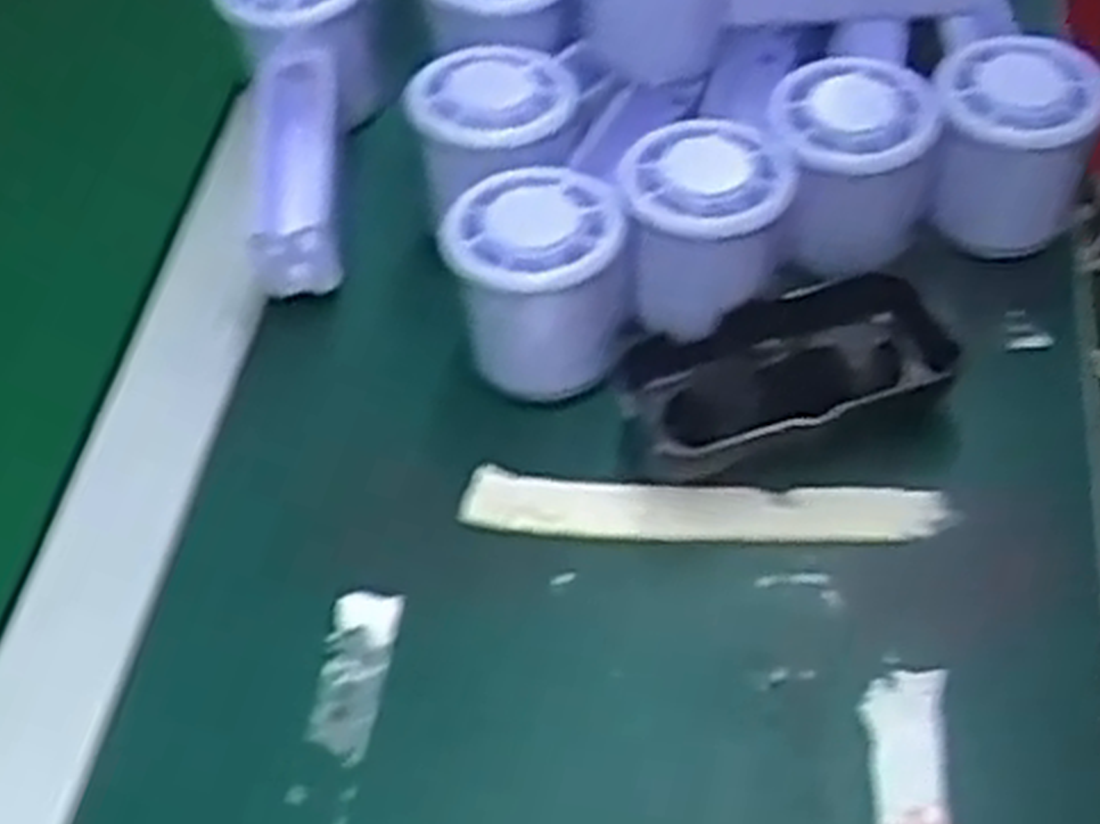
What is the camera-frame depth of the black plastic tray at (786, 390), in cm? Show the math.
Opposite edges: (623, 453), (958, 344)
Physical size across the view ≈ 11.8 cm
Size in the image = √((958 - 623)² + (453 - 344)²) = 352 px
Focal length ≈ 1400 px
Distance from the camera = focal length × physical size / size in the image = 1400 × 11.8 / 352 = 46.9 cm
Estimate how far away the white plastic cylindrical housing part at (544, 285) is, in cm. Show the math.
Opposite edges: (535, 167), (537, 403)
Physical size across the view ≈ 7.9 cm
Size in the image = √((537 - 535)² + (403 - 167)²) = 236 px
Distance from the camera = focal length × physical size / size in the image = 1400 × 7.9 / 236 = 46.9 cm
